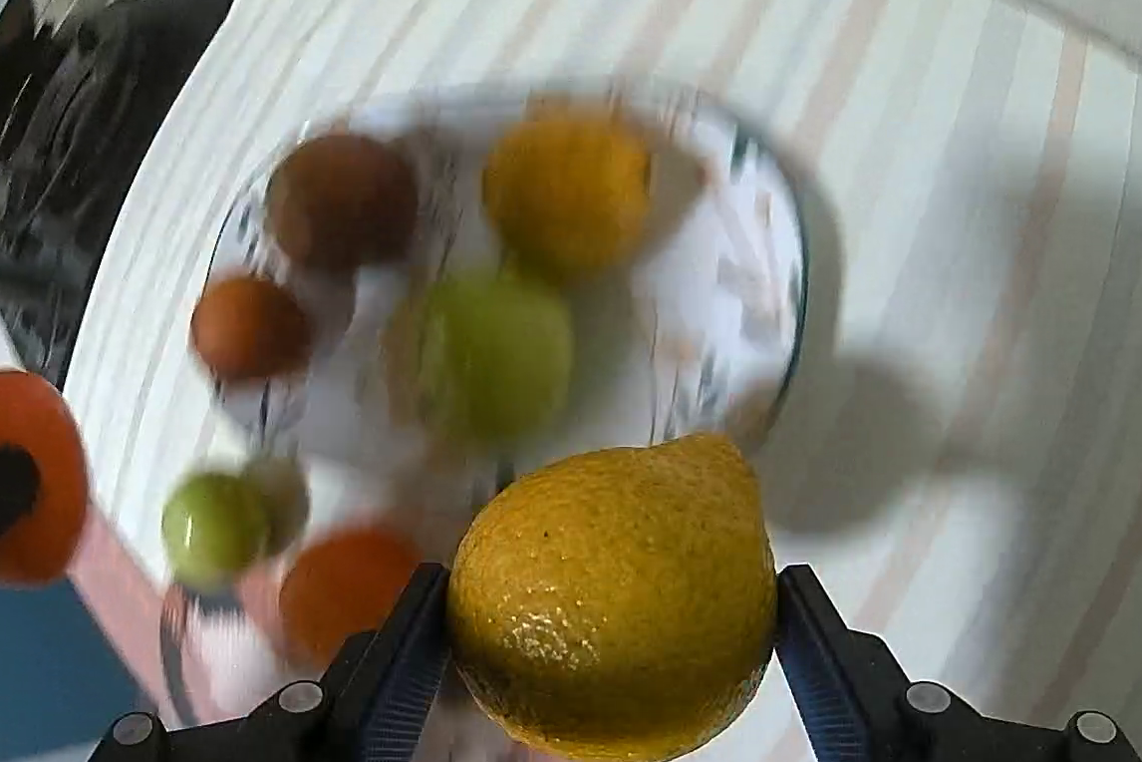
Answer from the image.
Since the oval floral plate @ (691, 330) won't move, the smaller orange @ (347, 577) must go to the right in the image to meet it.
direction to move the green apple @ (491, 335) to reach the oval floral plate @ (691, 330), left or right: right
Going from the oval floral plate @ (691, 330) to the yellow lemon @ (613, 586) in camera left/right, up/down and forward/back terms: 2.6cm to the left, 5.3cm down and 11.9cm back.
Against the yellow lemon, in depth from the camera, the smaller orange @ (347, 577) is farther.
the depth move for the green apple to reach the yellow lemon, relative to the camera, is closer
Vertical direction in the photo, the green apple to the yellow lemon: down.
